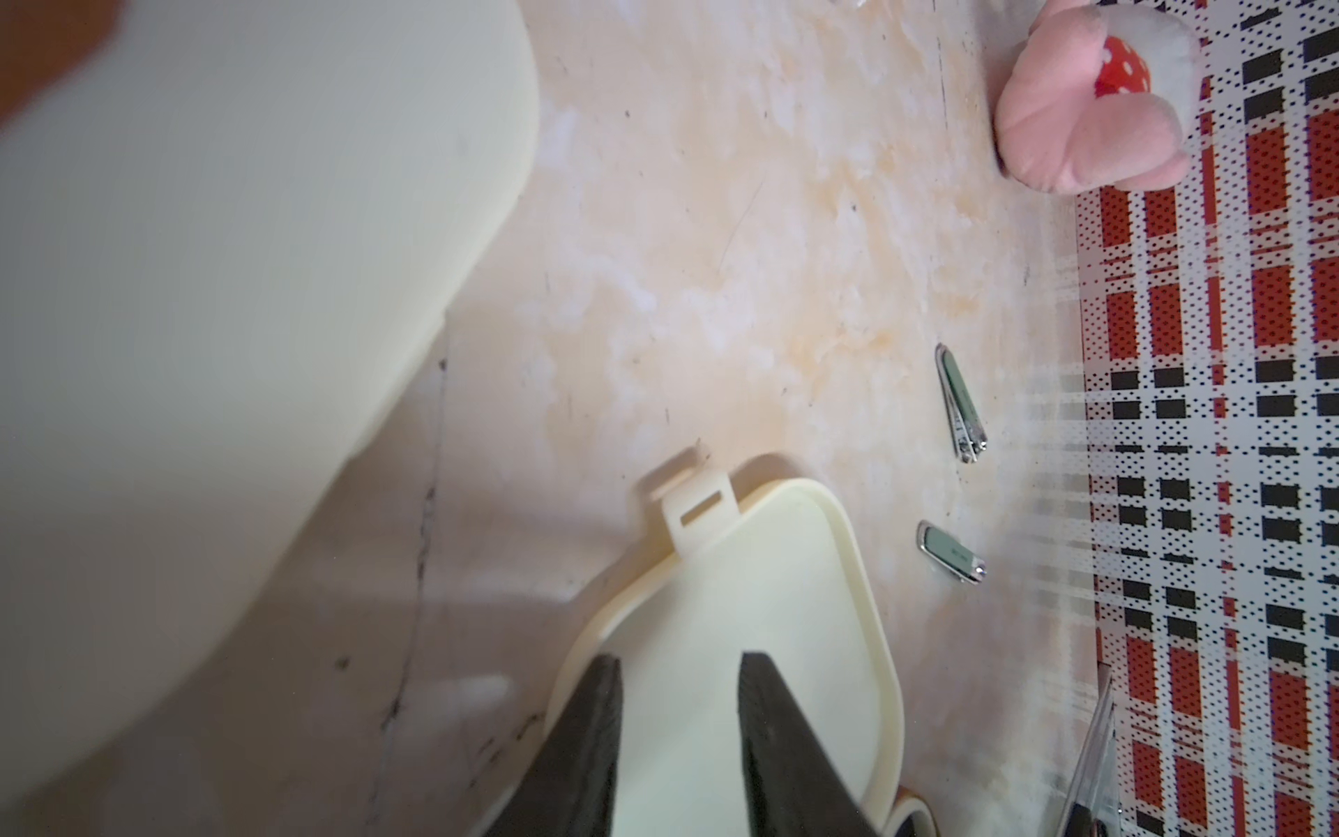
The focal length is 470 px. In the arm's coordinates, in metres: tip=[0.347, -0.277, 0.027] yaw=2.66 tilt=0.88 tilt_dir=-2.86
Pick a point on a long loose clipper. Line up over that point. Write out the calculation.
Long loose clipper: pixel (961, 402)
Spot straight below the gripper: (640, 661)
Offset right in the picture ≈ 0.184 m
Offset up in the picture ≈ 0.065 m
Picture right, in the arm's axes = (cos(yaw), sin(yaw)) = (cos(2.66), sin(2.66)) = (-0.886, 0.463)
Picture up, in the arm's axes = (-sin(yaw), cos(yaw)) = (-0.463, -0.886)
Move = offset right · picture right + offset up · picture up = 0.184 · (-0.886, 0.463) + 0.065 · (-0.463, -0.886) = (-0.193, 0.028) m
New position = tip + move = (0.347, -0.277) + (-0.193, 0.028) = (0.154, -0.249) m
Distance to move = √((-0.193)² + 0.028²) = 0.195 m
Already lined up (within 0.02 m)? 0.195 ≥ 0.02, so no
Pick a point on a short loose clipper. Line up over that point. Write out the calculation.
Short loose clipper: pixel (950, 554)
Spot straight below the gripper: (640, 661)
Offset right in the picture ≈ 0.169 m
Offset up in the picture ≈ 0.001 m
Picture right, in the arm's axes = (cos(yaw), sin(yaw)) = (cos(2.66), sin(2.66)) = (-0.886, 0.463)
Picture up, in the arm's axes = (-sin(yaw), cos(yaw)) = (-0.463, -0.886)
Move = offset right · picture right + offset up · picture up = 0.169 · (-0.886, 0.463) + 0.001 · (-0.463, -0.886) = (-0.150, 0.077) m
New position = tip + move = (0.347, -0.277) + (-0.150, 0.077) = (0.197, -0.200) m
Distance to move = √((-0.150)² + 0.077²) = 0.169 m
Already lined up (within 0.02 m)? 0.169 ≥ 0.02, so no
